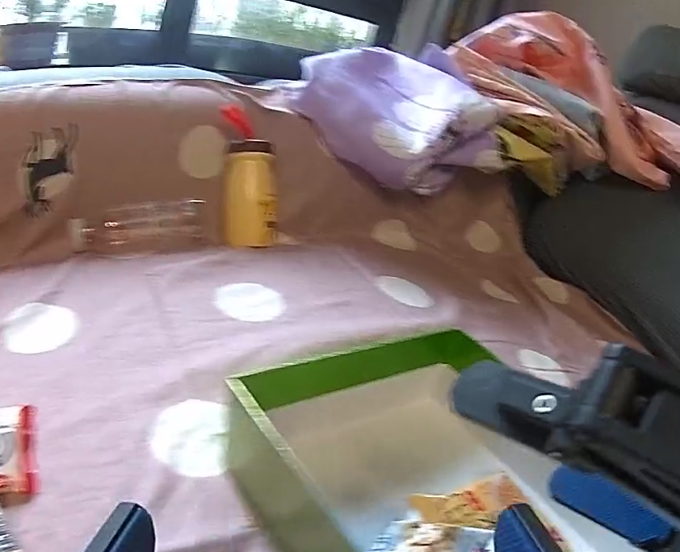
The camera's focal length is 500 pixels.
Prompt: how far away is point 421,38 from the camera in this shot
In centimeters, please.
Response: Depth: 137.6 cm.

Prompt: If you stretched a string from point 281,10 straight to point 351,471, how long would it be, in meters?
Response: Around 1.353 m.

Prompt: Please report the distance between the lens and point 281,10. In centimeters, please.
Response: Maybe 129.5 cm.

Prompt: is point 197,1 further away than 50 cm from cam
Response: Yes.

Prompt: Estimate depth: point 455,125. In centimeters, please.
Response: 68.8 cm from the camera.

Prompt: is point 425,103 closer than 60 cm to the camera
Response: No.

